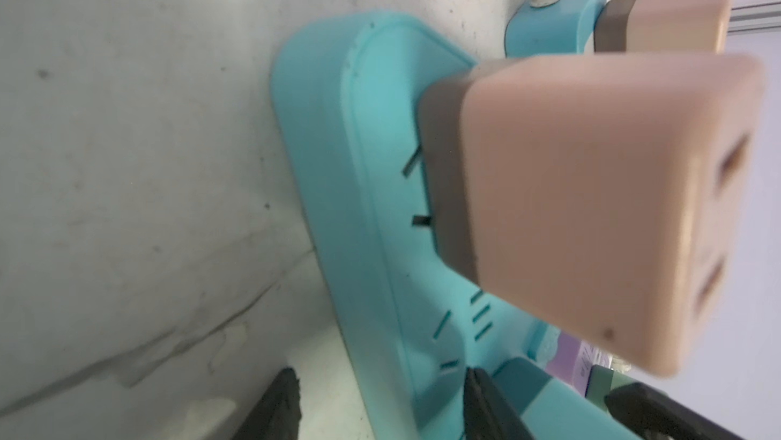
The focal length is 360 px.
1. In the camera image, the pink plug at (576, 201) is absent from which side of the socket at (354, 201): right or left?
left
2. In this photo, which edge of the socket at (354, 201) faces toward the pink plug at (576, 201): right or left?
right
